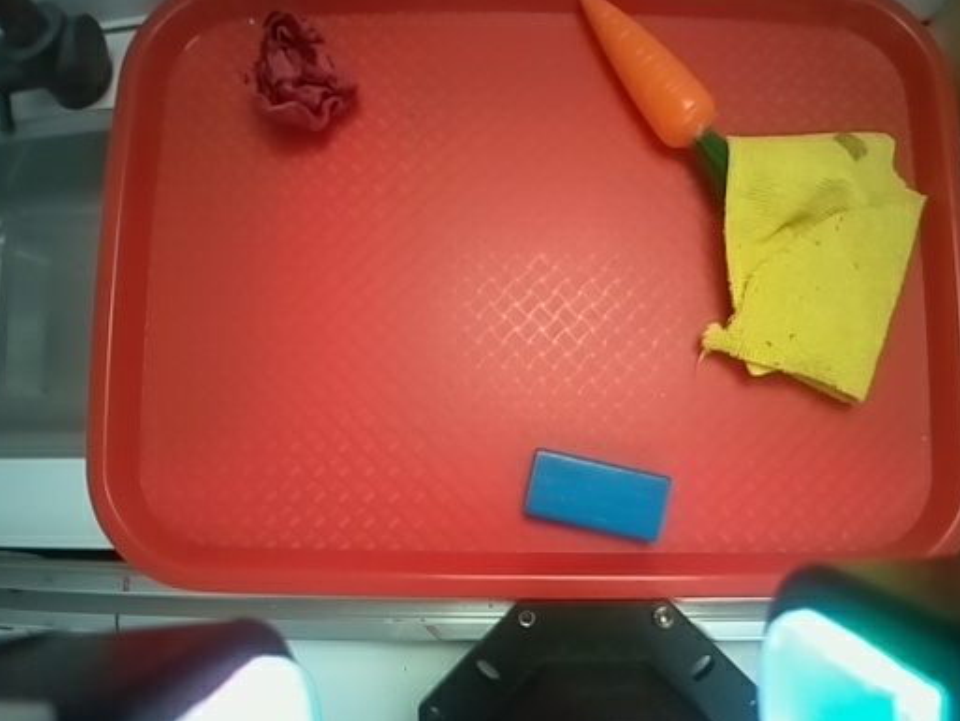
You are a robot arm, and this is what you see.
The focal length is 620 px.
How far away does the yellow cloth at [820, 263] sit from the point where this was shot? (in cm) about 28.0cm
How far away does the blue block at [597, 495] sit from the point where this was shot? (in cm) about 27.8cm
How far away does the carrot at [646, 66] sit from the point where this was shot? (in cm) about 28.0cm
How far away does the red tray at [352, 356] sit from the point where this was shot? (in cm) about 28.6cm
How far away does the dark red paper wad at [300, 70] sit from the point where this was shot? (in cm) about 26.5cm
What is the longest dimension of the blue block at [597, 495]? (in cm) about 6.2cm
